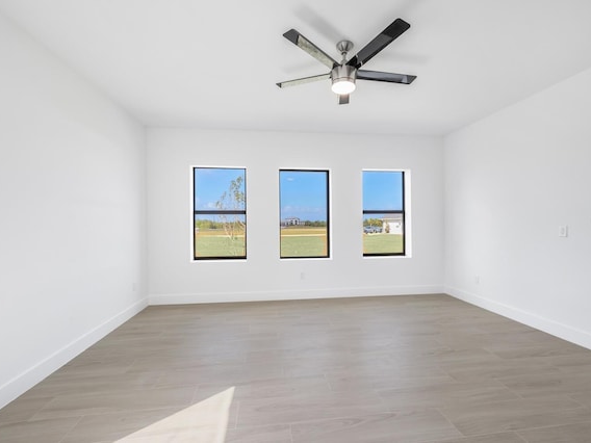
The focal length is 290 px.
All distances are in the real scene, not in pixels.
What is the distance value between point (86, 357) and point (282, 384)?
1850 millimetres

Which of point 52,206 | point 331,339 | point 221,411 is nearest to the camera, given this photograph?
point 221,411

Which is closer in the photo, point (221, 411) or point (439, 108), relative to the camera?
point (221, 411)

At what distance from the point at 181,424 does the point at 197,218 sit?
319 centimetres

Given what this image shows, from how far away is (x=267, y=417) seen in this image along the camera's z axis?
1.77 meters

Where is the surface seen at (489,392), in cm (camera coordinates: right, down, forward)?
(135, 119, 199)

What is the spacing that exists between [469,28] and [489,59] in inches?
22.7

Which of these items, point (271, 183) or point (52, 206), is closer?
point (52, 206)

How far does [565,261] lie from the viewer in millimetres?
2891

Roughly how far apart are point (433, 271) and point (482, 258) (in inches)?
35.4

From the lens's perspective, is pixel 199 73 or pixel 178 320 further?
pixel 178 320

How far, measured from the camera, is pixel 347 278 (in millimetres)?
4630

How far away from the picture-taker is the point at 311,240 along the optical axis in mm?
4836

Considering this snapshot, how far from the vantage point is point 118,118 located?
11.4ft

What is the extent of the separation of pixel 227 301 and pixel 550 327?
3.97 metres

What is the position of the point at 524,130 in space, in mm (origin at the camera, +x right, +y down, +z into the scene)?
(2670, -1059, 3323)

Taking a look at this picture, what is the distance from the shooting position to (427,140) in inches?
188

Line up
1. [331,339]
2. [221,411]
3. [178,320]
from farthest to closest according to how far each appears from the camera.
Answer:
[178,320]
[331,339]
[221,411]

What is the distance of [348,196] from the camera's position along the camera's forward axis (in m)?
4.62

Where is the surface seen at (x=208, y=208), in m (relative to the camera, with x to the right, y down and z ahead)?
(-1.35, -0.20, 4.54)

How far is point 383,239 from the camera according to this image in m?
4.89

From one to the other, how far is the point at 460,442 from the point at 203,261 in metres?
3.66

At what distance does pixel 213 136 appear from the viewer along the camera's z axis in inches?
173
